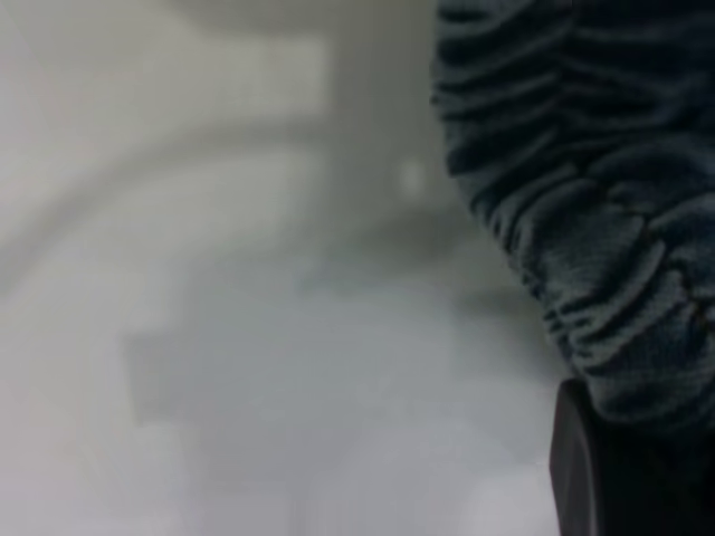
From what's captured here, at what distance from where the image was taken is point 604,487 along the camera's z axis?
0.292 feet

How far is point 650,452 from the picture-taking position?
9.9 cm

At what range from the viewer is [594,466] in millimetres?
96

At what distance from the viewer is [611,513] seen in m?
0.083
